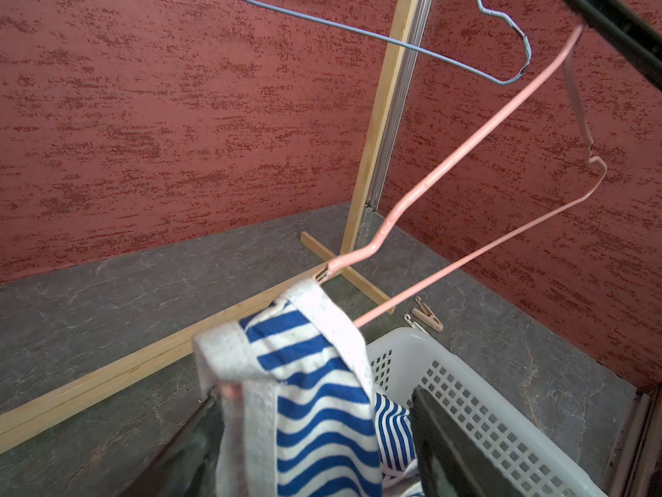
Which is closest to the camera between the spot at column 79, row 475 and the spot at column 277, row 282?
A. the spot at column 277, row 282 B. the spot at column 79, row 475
B
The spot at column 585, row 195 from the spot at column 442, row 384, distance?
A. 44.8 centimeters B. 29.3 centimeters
A
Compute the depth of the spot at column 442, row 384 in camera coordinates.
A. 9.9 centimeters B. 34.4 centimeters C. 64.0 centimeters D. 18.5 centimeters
B
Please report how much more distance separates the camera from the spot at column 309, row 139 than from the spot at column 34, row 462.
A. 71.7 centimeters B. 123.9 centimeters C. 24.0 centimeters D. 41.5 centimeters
D
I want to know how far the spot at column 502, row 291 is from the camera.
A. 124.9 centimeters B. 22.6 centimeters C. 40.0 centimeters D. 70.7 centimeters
D
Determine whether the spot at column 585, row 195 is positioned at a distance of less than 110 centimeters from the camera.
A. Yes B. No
A
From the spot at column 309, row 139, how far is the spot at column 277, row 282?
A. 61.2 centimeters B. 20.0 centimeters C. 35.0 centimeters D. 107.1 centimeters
C
